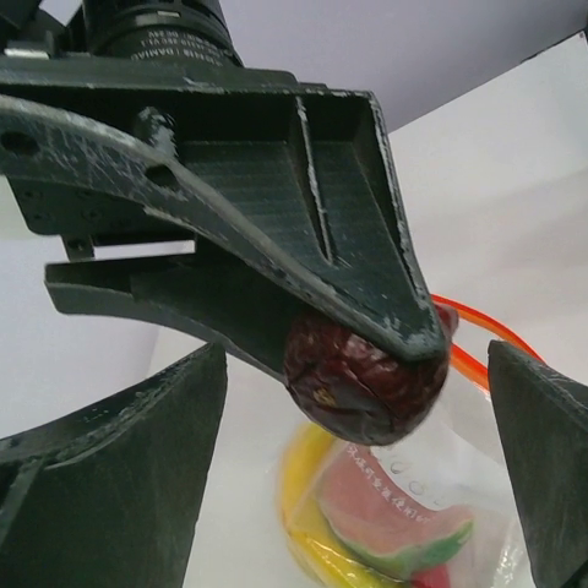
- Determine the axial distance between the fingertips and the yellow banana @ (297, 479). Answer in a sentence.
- In the pointing direction, the distance still to close between the jaws and the yellow banana @ (297, 479) is 5.0 centimeters.
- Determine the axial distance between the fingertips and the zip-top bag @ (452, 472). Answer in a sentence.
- In the pointing direction, the distance still to close between the jaws and the zip-top bag @ (452, 472) is 0.9 centimeters.
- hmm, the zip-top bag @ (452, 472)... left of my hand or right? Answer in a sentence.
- In the photo, the zip-top bag @ (452, 472) is found to the right of the gripper.
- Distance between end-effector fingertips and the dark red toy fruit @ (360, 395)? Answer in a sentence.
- From the fingertips, the distance to the dark red toy fruit @ (360, 395) comes to 2.5 centimeters.
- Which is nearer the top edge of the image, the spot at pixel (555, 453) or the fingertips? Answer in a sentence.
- The fingertips are nearer the top of the image than the spot at pixel (555, 453).
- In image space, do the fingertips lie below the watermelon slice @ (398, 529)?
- Nope.
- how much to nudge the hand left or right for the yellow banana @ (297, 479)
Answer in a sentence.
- The arm's lateral step to align the jaws with the yellow banana @ (297, 479) is 5.1 centimeters left.
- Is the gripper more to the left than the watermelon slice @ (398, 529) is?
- Yep
